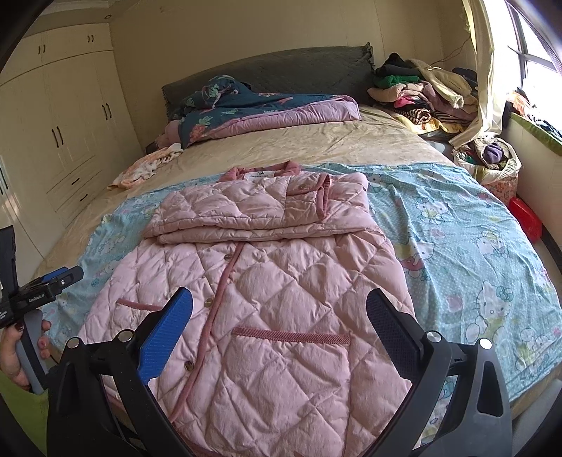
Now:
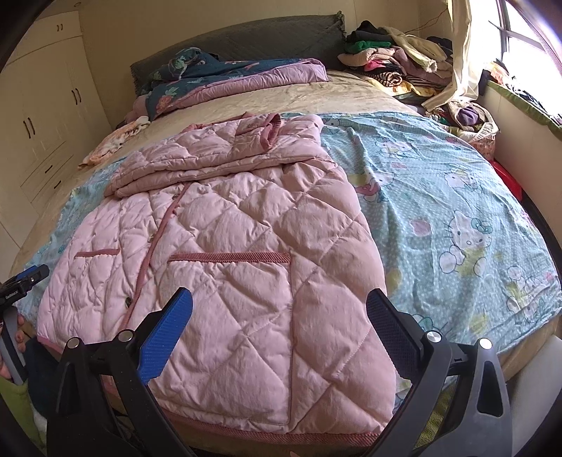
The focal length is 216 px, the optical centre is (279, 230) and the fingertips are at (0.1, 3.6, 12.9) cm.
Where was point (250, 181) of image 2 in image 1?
[306, 253]
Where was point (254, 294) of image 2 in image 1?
[321, 372]
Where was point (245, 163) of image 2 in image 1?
[300, 231]
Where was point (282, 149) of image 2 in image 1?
[337, 220]
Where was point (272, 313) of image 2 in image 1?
[335, 387]
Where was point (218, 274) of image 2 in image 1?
[286, 352]
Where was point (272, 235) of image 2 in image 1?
[334, 317]
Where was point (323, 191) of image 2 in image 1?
[377, 273]
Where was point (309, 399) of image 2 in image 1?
[360, 448]
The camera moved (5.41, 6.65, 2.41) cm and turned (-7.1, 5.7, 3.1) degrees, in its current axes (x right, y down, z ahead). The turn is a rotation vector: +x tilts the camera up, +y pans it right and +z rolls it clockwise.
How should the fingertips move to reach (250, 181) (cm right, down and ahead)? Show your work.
Same point in image 1: (306, 253)
Lens distortion: small
Without the rotation = (306, 253) rotated by (7.1, -5.7, -3.1) degrees = (285, 225)
Parallax in y = 225 - 181 = 44 px
Pixels from centre = 225 - 230 = -5 px
Depth = (focal length * move down - pixels from centre * move ahead) / parallax = (216 * 6.65 - (-5) * 2.41) / 44 = (1436.4 - (-12.05)) / 44 = 1448.45 / 44 = 32.9 cm
Right of the camera ≈ -4.6 cm
Down from the camera ≈ -7.7 cm
Offset = (right, down, depth) - fingertips = (-4.6, -7.7, 32.9) - (0.1, 3.6, 12.9) = (-4.7, -11.3, 20.0) cm
Between the fingers? no
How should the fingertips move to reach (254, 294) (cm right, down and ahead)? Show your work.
Same point in image 1: (321, 372)
Lens distortion: too large to triangulate
Depth by eye ≈ 18.8 cm
Right of the camera ≈ -2.3 cm
Down from the camera ≈ 5.7 cm
Offset = (right, down, depth) - fingertips = (-2.3, 5.7, 18.8) - (0.1, 3.6, 12.9) = (-2.4, 2.1, 5.9) cm
Between the fingers? no
